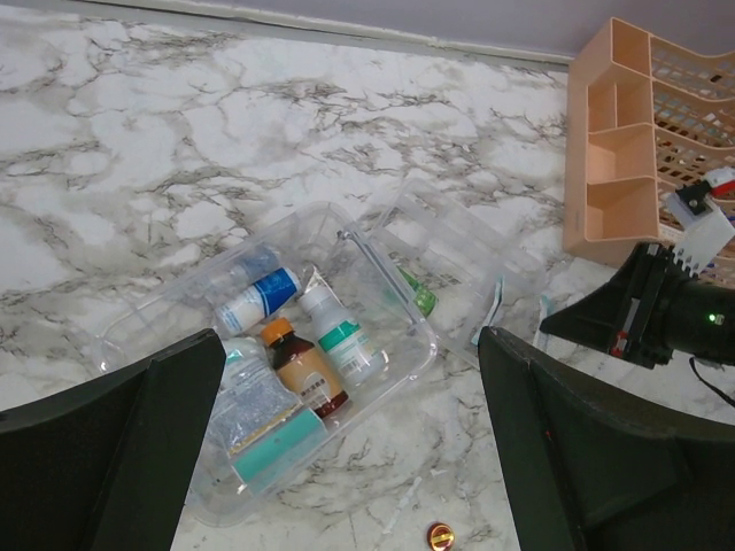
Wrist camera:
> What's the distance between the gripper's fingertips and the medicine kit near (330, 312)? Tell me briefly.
Around 28.3 cm, I'd say.
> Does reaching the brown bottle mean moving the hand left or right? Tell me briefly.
Left.
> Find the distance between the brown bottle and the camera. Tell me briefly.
Around 40.6 cm.
